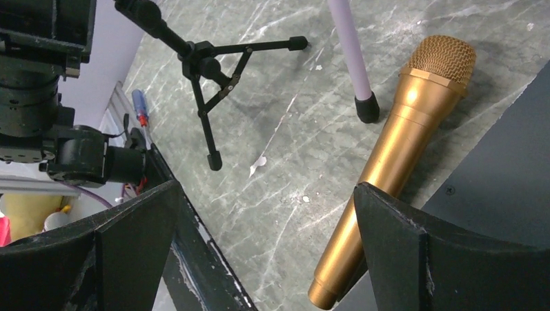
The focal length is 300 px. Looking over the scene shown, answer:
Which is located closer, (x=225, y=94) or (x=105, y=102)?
(x=225, y=94)

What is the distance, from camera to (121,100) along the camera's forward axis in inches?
27.21

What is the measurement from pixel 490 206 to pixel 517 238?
0.066 ft

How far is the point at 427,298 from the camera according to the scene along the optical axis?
0.077 meters

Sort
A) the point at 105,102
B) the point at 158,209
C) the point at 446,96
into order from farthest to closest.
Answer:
the point at 105,102 > the point at 446,96 > the point at 158,209

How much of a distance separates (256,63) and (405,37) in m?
0.195

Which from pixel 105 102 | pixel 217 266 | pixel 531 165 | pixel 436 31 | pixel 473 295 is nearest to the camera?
pixel 473 295

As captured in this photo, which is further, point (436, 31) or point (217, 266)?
point (217, 266)

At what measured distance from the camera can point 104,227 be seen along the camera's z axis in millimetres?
88

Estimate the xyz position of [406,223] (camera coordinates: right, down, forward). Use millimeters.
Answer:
(40, 20, 90)

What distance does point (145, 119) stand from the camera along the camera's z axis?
1.903 ft

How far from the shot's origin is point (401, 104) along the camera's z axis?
218 millimetres

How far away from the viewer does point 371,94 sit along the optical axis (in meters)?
0.252

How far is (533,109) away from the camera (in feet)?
0.533

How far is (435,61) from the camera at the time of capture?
7.89 inches

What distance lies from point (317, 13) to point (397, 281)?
1.038 ft

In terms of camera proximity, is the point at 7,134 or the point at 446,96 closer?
the point at 446,96

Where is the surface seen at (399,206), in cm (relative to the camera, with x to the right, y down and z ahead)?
(4.4, 1.8, 10.5)

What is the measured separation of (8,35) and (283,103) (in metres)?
0.245

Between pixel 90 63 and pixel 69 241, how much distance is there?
2.430ft

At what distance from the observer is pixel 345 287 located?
24.9cm

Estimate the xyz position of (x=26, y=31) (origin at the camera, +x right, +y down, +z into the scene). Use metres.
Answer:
(-0.178, -0.089, 0.214)

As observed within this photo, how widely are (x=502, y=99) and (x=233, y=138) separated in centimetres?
29.4
